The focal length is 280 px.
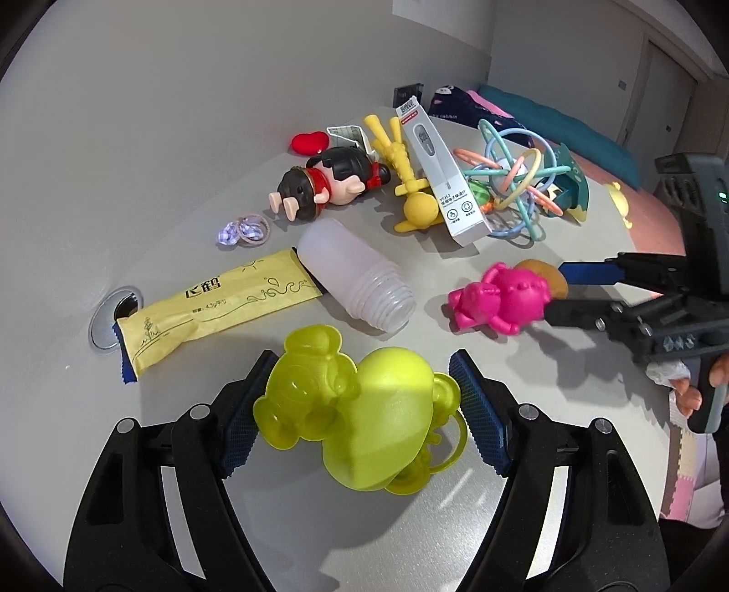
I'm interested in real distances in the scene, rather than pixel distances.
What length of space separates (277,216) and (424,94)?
0.669m

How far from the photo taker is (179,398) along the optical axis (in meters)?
0.129

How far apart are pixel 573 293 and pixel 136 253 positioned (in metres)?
0.384

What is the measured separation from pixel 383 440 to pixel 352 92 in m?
0.472

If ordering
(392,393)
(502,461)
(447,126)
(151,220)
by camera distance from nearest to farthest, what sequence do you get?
1. (502,461)
2. (392,393)
3. (151,220)
4. (447,126)

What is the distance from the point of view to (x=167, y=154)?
0.576 feet

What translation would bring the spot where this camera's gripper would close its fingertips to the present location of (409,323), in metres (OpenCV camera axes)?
(0.028, -0.019, 0.037)

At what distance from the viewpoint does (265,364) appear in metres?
0.099

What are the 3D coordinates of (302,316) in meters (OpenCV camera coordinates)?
(-0.037, 0.012, 0.166)

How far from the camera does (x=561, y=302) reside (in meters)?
0.127

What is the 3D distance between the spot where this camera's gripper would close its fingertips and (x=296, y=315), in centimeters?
5.9

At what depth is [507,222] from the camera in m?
0.242

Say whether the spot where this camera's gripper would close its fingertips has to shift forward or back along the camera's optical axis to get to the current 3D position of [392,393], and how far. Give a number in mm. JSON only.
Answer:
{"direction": "back", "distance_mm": 48}

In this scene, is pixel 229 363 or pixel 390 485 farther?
pixel 229 363

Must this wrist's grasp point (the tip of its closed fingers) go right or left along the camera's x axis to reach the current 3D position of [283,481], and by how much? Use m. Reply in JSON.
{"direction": "left", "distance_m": 0.039}

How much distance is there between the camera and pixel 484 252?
0.212 m

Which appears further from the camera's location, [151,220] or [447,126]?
[447,126]

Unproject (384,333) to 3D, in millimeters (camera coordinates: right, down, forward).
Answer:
(12, 21, 163)

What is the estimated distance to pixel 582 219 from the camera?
25.3cm

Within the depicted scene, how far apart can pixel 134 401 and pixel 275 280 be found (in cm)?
12.5

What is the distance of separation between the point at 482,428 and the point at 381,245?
0.157 meters

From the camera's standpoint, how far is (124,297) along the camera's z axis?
6.47 inches

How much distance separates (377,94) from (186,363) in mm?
528

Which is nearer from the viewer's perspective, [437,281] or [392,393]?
[392,393]

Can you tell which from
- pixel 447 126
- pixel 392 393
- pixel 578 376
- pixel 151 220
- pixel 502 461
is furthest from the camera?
pixel 447 126

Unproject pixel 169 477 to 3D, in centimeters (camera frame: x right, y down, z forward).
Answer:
(-10.6, 9.8, 10.0)

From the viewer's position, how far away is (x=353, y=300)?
14.6 centimetres
